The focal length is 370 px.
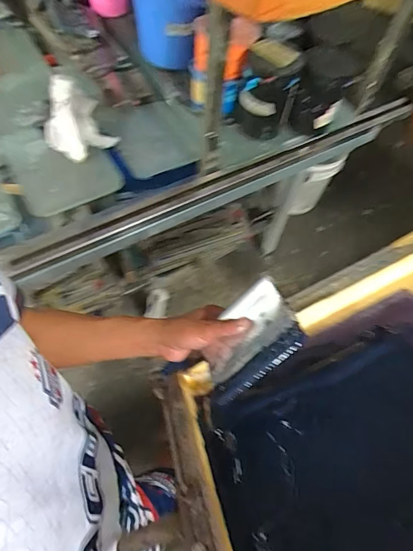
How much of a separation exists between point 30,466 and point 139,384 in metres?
1.082

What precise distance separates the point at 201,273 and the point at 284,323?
3.911ft

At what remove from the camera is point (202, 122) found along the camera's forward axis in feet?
2.752

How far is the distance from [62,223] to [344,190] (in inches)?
65.53

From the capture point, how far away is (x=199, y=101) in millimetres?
829

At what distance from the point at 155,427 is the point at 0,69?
111.8 cm

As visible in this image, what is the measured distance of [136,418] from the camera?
124.2cm

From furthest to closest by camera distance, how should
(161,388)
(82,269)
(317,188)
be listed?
(317,188), (82,269), (161,388)

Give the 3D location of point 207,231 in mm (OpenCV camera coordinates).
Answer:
(3, -145, 1228)

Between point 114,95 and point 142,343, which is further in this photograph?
point 114,95

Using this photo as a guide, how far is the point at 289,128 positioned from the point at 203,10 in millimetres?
290

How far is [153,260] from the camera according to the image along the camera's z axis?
122.3cm

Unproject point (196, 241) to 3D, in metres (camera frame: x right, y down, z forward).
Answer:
(-0.034, -0.114, 1.243)

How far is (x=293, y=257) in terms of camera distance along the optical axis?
1.644 m

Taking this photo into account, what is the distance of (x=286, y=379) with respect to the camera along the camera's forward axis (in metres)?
0.472

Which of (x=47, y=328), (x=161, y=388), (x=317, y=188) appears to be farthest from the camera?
(x=317, y=188)

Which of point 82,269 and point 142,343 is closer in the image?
point 142,343

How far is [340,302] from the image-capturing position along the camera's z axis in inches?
20.13

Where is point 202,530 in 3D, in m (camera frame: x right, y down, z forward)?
(-0.003, 0.244, 0.353)

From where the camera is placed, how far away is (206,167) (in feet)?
2.526

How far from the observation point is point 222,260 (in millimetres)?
1614

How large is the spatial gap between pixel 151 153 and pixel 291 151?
308mm

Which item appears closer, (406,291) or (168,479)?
(406,291)
